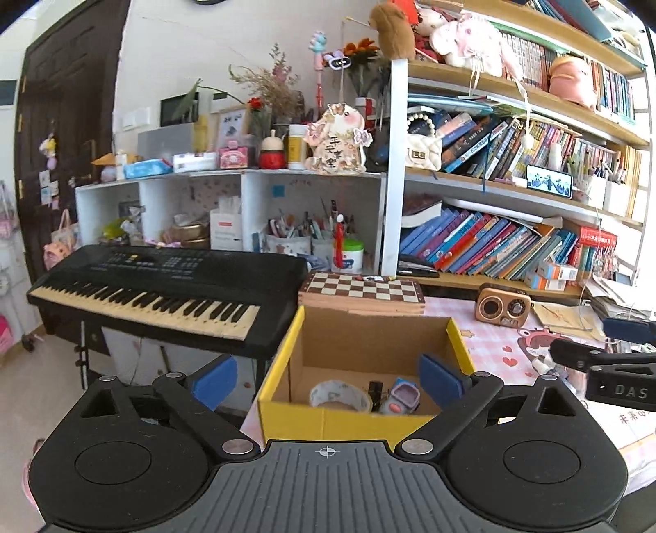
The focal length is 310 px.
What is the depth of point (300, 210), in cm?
103.9
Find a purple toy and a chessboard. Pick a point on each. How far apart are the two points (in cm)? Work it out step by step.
Purple toy: pixel (404, 398), depth ≈ 38.2 cm
Chessboard: pixel (363, 287), depth ≈ 72.3 cm
Difference in the image plane ≈ 14.5 cm
Depth difference = 72.3 - 38.2 = 34.1 cm
Distance = √(difference in the image plane² + depth difference²) = √(14.5² + 34.1²) = 37.1 cm
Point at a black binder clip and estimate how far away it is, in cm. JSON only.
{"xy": [375, 390], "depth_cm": 41.1}
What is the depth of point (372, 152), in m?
0.750
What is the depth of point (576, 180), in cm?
65.0
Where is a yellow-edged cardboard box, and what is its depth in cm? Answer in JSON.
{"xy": [371, 424], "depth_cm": 26.9}
